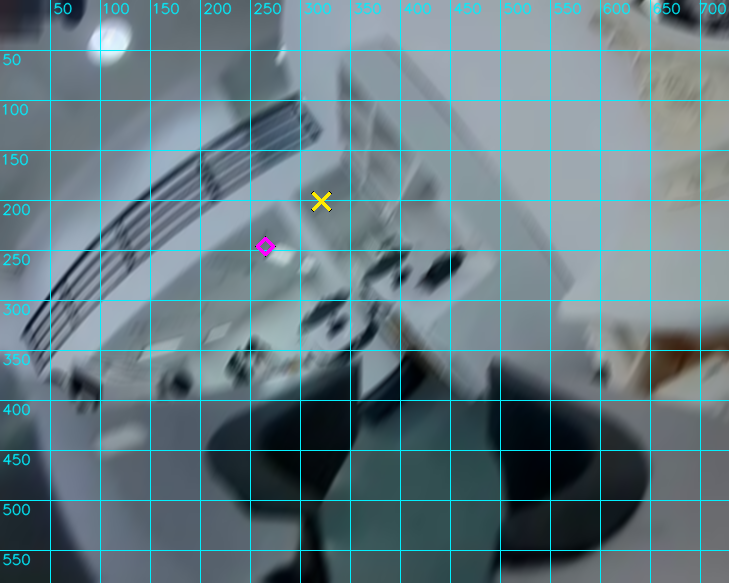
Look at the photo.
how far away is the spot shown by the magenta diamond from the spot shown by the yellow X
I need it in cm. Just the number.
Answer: 117.7
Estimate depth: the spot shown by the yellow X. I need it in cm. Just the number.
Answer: 358.3
